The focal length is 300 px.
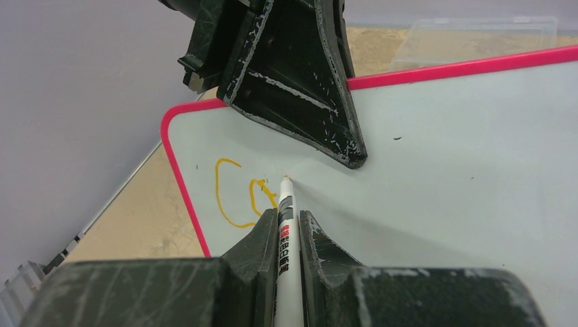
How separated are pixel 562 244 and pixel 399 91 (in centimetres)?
11.6

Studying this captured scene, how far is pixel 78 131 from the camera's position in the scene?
538 millimetres

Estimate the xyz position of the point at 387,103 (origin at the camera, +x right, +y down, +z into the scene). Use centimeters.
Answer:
(4.9, -3.4, 15.5)

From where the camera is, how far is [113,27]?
0.534 metres

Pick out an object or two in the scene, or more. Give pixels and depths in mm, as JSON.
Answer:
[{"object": "white marker pen", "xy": [287, 198], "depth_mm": 154}, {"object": "orange-yellow lettering", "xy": [251, 194], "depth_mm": 212}]

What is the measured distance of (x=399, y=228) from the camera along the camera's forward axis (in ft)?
0.597

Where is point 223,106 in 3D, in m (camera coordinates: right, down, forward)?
(-0.047, -0.040, 0.194)

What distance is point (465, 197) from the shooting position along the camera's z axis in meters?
0.160

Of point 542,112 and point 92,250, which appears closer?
point 542,112

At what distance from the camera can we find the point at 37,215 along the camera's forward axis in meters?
0.526

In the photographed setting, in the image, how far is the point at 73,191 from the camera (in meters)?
0.560

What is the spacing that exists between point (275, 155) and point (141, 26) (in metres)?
0.543

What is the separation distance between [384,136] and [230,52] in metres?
0.092

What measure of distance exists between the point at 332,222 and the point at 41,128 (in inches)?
21.72

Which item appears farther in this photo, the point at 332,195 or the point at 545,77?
the point at 332,195

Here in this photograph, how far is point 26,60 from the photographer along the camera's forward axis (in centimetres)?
45.6

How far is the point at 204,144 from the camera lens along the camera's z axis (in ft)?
0.690

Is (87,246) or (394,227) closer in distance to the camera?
(394,227)
